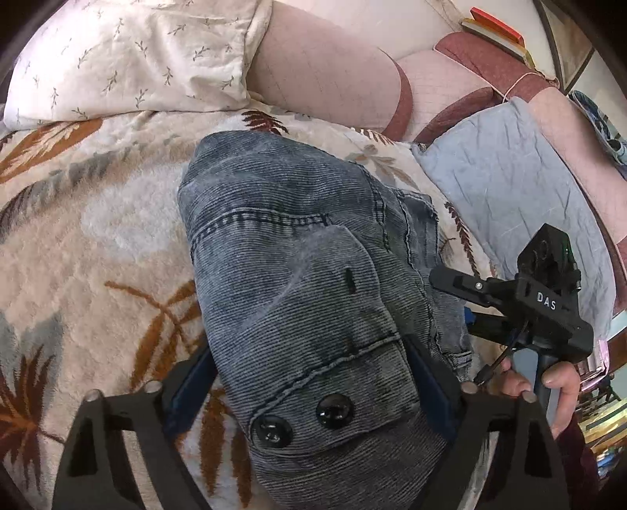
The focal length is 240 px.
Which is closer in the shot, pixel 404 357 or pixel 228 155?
pixel 404 357

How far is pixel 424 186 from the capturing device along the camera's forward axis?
1.331 feet

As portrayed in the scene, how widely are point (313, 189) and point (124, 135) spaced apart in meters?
0.202

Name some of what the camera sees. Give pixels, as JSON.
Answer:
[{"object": "bed", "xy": [98, 243]}]

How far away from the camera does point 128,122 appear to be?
16.4 centimetres

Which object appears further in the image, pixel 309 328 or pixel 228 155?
pixel 228 155

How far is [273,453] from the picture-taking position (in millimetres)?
69

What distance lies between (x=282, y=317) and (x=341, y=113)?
0.446 meters

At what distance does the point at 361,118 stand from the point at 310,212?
1.353 feet

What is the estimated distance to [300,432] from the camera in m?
0.071

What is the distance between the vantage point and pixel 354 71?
33.7 centimetres

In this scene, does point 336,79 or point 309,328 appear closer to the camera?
point 309,328

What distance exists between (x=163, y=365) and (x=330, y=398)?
0.085 metres

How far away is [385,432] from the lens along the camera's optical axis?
0.249ft

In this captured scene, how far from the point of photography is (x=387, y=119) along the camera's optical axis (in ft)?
1.452

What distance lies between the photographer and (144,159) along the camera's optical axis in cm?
14.6

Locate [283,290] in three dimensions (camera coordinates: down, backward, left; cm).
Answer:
(0.8, -9.5, 1.0)

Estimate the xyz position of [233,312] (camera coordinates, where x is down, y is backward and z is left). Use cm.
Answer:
(1.7, -9.0, 3.0)
